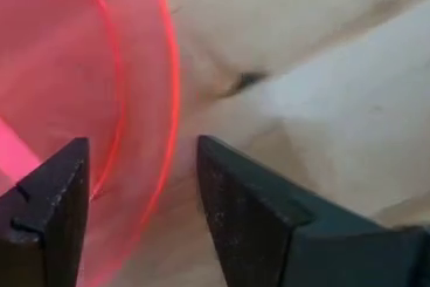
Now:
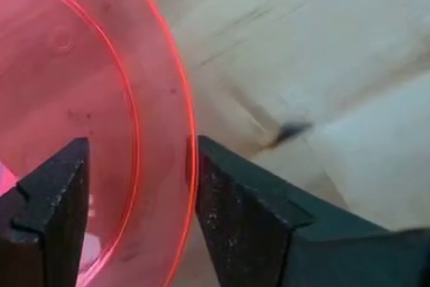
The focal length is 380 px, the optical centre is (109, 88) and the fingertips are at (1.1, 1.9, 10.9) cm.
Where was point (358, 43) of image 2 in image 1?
out of view
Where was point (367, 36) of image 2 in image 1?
out of view
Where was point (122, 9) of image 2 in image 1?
out of view
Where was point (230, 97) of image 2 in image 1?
[197, 46]
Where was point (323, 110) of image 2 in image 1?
[279, 61]
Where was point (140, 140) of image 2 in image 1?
[122, 88]
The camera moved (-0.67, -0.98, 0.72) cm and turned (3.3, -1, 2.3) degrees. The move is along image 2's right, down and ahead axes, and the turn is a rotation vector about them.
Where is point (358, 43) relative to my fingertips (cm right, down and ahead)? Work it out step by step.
Match in image 1: out of view, so can't triangulate
Estimated depth ≈ 9.9 cm
Right of the camera = (x − centre x) × depth / focal length = (358 − 109) × 9.9 / 380 = 6.5 cm
Down from the camera = (y − centre y) × depth / focal length = (43 − 88) × 9.9 / 380 = -1.2 cm
Offset = (right, down, depth) − fingertips = (6.5, -1.2, 9.9) − (1.1, 1.9, 10.9) = (5.4, -3.1, -1.0) cm
Would the fingertips close on that exact spot? no
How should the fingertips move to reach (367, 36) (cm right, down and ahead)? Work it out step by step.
Match in image 1: out of view, so can't triangulate
Estimated depth ≈ 9.9 cm
Right of the camera = (x − centre x) × depth / focal length = (367 − 109) × 9.9 / 380 = 6.7 cm
Down from the camera = (y − centre y) × depth / focal length = (36 − 88) × 9.9 / 380 = -1.4 cm
Offset = (right, down, depth) − fingertips = (6.7, -1.4, 9.9) − (1.1, 1.9, 10.9) = (5.6, -3.3, -1.0) cm
Would the fingertips close on that exact spot? no
